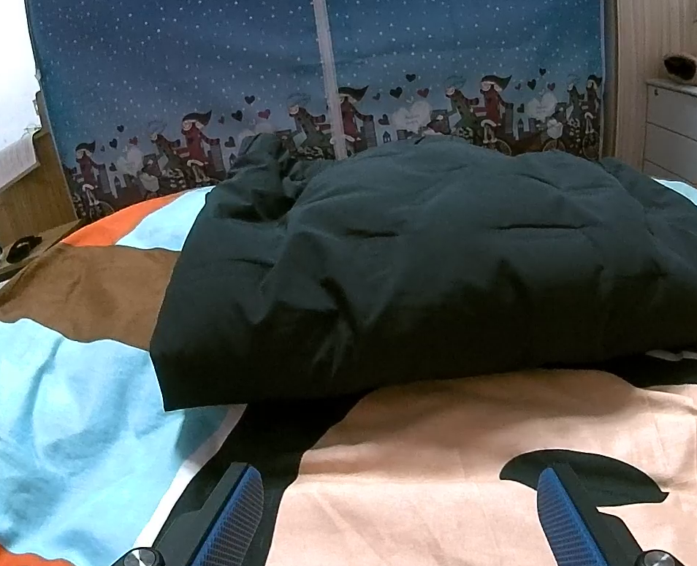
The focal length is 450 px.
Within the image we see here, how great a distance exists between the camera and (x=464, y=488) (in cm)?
23.6

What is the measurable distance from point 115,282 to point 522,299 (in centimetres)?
40.1

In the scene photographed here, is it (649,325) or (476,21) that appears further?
(476,21)

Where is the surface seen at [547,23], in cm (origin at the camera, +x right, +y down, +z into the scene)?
(48.7, -70.6, 94.9)

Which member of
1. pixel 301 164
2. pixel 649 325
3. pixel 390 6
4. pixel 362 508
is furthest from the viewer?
pixel 390 6

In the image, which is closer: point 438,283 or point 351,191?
point 438,283

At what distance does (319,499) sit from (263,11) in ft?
3.38

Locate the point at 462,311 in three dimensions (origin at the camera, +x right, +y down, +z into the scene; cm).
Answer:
(7.0, 1.7, 26.9)

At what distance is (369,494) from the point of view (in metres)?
0.24

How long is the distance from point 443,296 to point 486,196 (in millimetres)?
93

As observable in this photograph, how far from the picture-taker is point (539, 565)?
182mm

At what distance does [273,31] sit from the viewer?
921mm

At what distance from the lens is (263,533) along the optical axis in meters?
0.23

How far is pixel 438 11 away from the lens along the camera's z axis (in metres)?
0.92

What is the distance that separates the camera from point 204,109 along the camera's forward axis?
39.12 inches

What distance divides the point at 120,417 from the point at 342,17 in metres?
0.95

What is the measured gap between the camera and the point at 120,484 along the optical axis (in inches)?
10.76

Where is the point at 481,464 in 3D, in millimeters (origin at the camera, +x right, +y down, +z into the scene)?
(84, 114, 258)

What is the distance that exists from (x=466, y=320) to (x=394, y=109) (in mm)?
870

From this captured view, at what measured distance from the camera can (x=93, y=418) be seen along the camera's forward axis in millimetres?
317

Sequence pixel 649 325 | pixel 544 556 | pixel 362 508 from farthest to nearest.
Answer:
pixel 649 325 → pixel 362 508 → pixel 544 556

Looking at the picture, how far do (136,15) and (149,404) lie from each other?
1003mm

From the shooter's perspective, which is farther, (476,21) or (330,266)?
(476,21)
